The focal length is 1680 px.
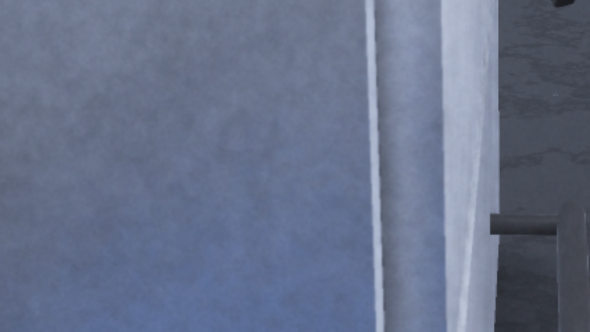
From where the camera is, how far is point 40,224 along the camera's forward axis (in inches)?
12.06

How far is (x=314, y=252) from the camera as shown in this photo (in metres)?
0.30

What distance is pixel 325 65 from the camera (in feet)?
0.94

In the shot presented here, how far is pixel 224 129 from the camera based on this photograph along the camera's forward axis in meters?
0.29

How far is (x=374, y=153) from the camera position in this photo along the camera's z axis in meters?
0.30

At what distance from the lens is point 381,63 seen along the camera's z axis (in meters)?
0.31

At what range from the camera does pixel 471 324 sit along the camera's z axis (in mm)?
450
